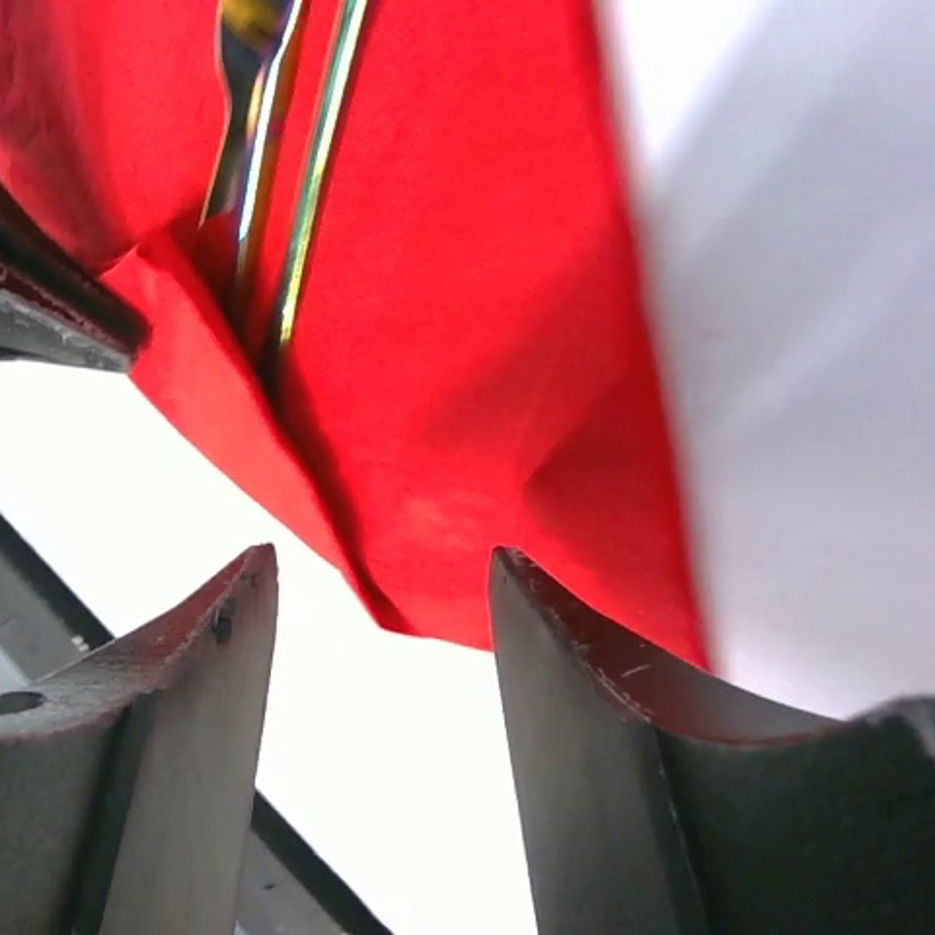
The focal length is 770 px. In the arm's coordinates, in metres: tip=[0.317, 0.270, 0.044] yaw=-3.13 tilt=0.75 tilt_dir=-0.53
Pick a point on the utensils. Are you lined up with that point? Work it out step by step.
Utensils: at (316, 172)
Spot straight below the gripper: (471, 491)
Gap right in the image: about -0.037 m
Gap up in the image: about 0.064 m
Image right, in the arm's axes = (cos(yaw), sin(yaw)) = (cos(-3.13), sin(-3.13)) = (-1.000, -0.012)
Image up, in the arm's axes = (-sin(yaw), cos(yaw)) = (0.012, -1.000)
Move = gap right * image right + gap up * image up = -0.037 * (-1.000, -0.012) + 0.064 * (0.012, -1.000) = (0.038, -0.064) m
Goal = tip + move = (0.317, 0.270) + (0.038, -0.064) = (0.355, 0.206) m
Length of the move = sqrt(0.038^2 + (-0.064)^2) = 0.074 m
Lined up (within 0.02 m)? 0.074 >= 0.02, so no
